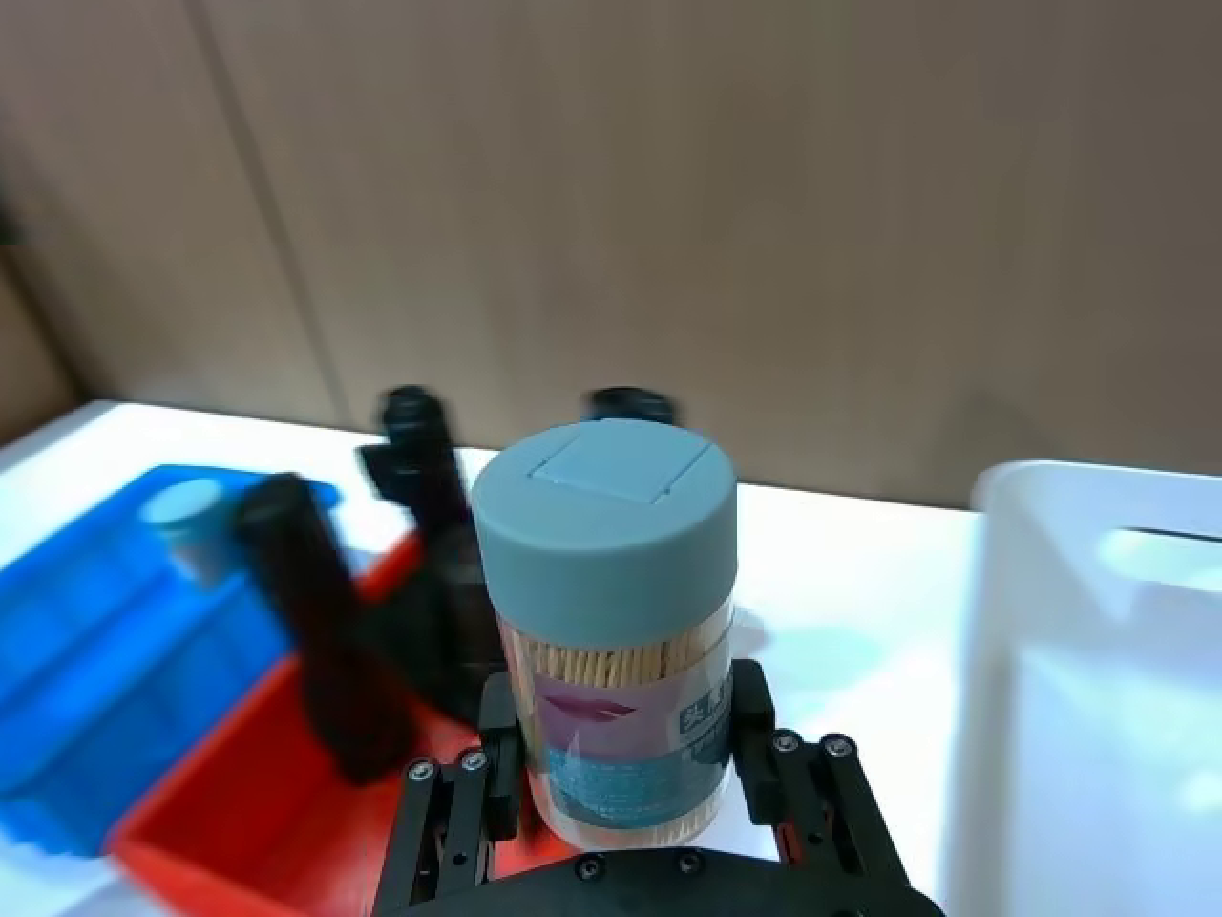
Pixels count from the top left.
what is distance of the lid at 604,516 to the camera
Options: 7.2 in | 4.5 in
4.5 in
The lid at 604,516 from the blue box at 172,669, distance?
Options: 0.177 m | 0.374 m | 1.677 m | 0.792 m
0.374 m
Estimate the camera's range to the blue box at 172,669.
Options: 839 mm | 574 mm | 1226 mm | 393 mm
393 mm
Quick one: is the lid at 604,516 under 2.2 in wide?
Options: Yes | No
Yes
